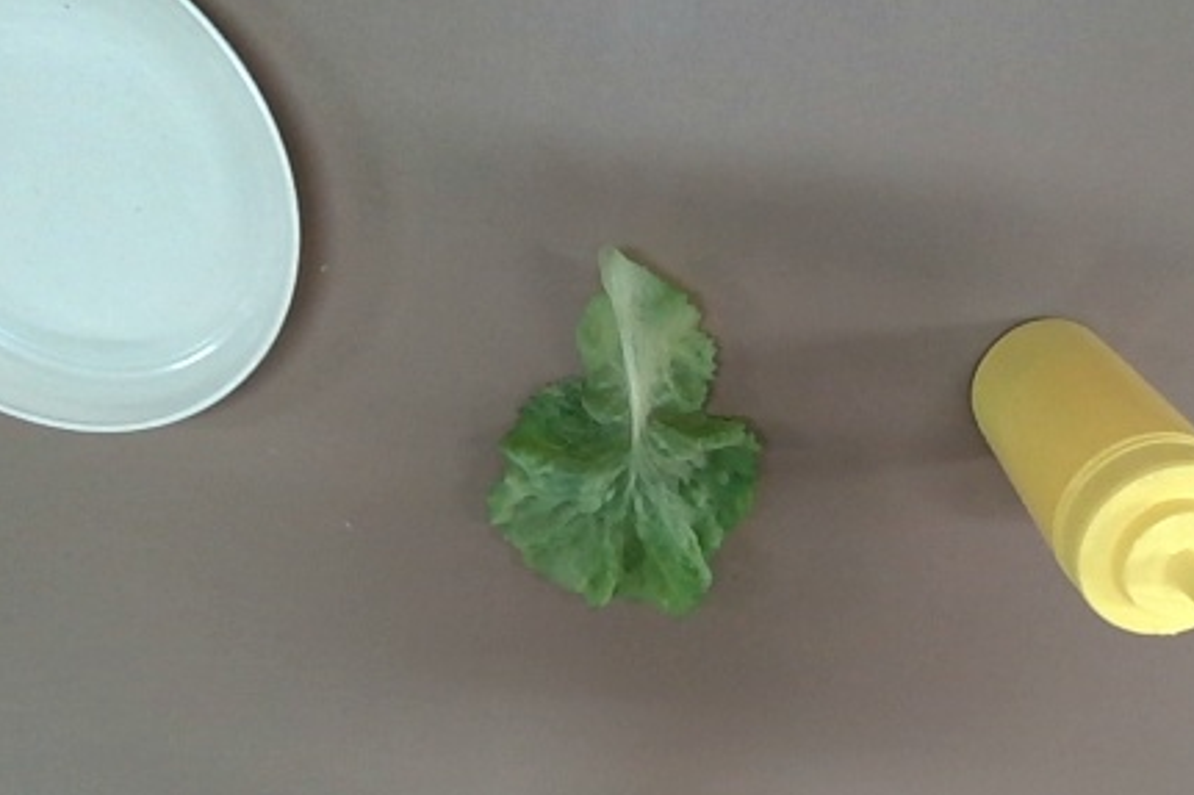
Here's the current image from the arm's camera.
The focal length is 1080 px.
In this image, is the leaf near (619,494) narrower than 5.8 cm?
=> no
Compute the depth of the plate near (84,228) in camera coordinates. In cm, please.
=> roughly 44.0 cm
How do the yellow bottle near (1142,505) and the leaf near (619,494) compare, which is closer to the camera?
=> the yellow bottle
